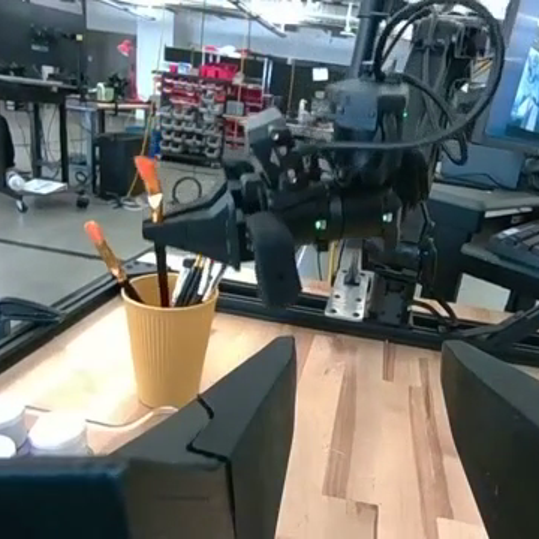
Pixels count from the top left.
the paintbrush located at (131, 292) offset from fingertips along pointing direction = 282 millimetres
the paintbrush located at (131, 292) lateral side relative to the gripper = Left
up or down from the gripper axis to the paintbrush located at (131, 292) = Down
